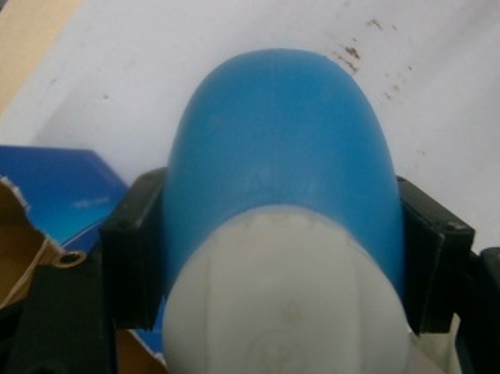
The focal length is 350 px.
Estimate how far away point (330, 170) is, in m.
0.074
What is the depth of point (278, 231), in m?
0.063
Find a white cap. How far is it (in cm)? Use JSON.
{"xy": [283, 305], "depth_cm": 5.6}
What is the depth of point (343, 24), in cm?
34.1
